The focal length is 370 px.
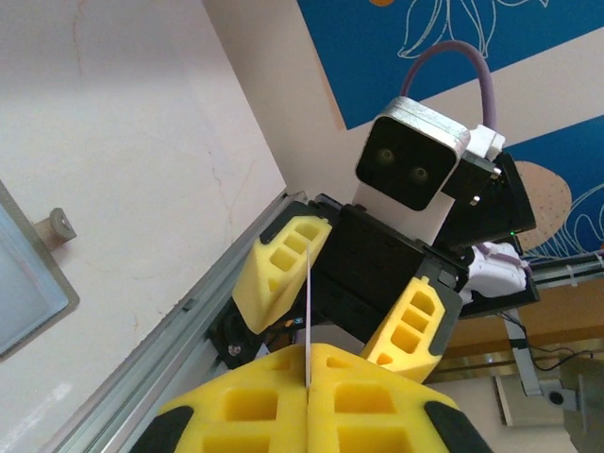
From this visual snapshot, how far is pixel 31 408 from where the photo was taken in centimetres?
22.5

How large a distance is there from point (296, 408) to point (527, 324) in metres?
0.921

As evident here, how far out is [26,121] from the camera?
27.3 centimetres

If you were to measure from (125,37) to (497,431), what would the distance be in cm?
252.3

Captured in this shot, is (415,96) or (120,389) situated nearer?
(120,389)

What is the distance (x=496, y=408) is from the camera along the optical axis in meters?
2.121

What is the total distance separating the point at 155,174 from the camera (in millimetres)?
378

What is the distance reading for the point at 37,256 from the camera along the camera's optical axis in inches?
9.82

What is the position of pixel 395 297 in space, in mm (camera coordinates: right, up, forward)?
(52, -40, 206)

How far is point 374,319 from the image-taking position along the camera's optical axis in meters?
0.212

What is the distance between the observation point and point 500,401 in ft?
6.935

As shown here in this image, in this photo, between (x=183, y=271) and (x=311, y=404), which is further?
(x=183, y=271)

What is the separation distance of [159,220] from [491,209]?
29.2 cm

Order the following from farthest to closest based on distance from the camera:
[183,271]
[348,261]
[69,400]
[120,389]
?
[183,271], [120,389], [69,400], [348,261]

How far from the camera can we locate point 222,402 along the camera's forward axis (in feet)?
0.214

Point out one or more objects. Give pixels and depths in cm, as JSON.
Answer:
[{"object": "card holder", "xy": [24, 283], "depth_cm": 23.4}]

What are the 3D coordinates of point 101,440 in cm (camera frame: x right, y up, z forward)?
(-13.9, -14.8, 25.4)

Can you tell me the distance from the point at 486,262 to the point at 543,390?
0.519 m
